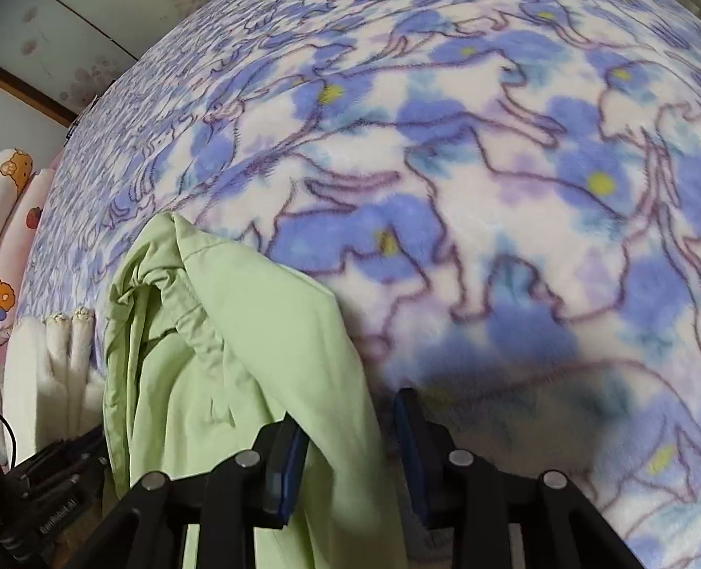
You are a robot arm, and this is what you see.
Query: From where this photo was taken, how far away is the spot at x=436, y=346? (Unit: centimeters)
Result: ~11.7 centimeters
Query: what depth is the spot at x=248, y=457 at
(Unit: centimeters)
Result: ~7.4 centimeters
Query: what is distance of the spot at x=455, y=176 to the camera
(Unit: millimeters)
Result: ~135 millimeters
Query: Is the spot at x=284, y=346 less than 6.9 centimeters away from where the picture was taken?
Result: Nope
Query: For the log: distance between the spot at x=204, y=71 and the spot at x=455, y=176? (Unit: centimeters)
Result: ~38.0 centimeters
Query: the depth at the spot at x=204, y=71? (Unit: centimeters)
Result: ~31.9 centimeters
